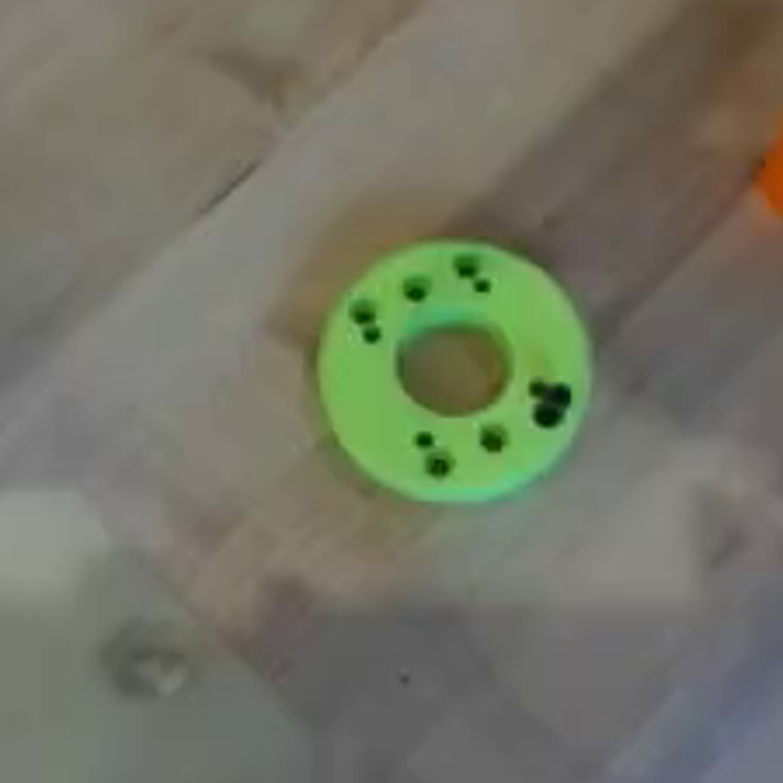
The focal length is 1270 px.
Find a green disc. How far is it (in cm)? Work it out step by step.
Pixel: (440, 287)
Opposite edges: (318, 372), (589, 372)
Apparent size = 589 - 318 = 271 px
Real size ≈ 9.2 cm
Distance = focal length · real size / apparent size = 1270 · 9.2 / 271 = 43.1 cm
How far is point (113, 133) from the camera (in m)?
0.494
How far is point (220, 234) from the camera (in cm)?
47.3
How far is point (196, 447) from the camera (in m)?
0.440
